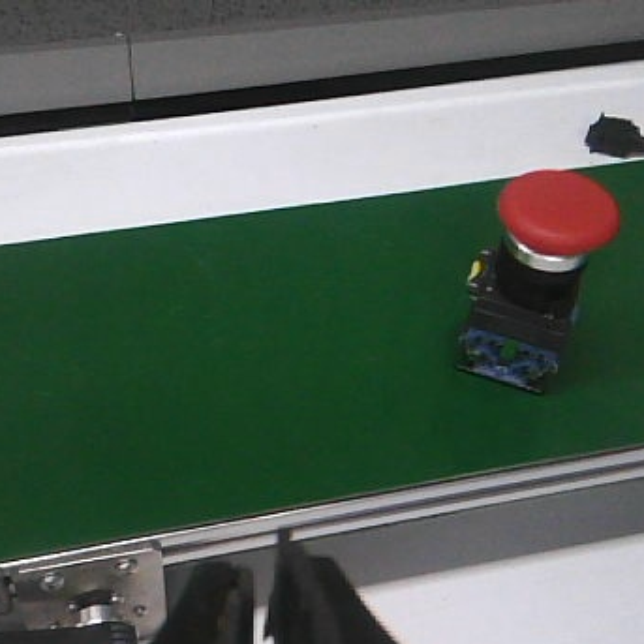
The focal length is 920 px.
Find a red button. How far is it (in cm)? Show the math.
Pixel: (562, 214)
Edges: (500, 213), (618, 213)
Size in pixels = 618 - 500 = 118 px
Actual size ~ 3.7 cm
Depth = focal length * actual size / size in pixels = 920 * 3.7 / 118 = 28.8 cm
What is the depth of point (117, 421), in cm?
33.6
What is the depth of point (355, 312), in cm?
37.1
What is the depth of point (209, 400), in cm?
34.3
